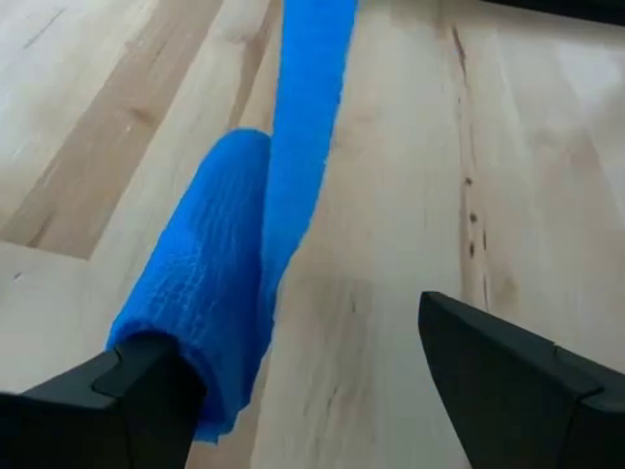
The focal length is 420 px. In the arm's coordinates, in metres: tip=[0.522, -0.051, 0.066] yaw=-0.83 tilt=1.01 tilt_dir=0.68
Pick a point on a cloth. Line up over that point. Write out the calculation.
Cloth: pixel (202, 298)
Going straight down, the gripper lands at: (282, 396)
Offset right in the picture ≈ -0.028 m
Offset up in the picture ≈ -0.005 m, ignoring height (the point only appears above the landing spot because of the viewpoint)
Picture right, in the arm's axes = (cos(yaw), sin(yaw)) = (cos(-0.83), sin(-0.83)) = (0.675, -0.738)
Picture up, in the arm's axes = (-sin(yaw), cos(yaw)) = (0.738, 0.675)
Move = offset right · picture right + offset up · picture up = -0.028 · (0.675, -0.738) + (-0.005) · (0.738, 0.675) = (-0.023, 0.017) m
Goal = tip + move = (0.522, -0.051) + (-0.023, 0.017) = (0.499, -0.034) m
Length of the move = √((-0.023)² + 0.017²) = 0.029 m
Already lined up (within 0.02 m)? 0.029 ≥ 0.02, so no
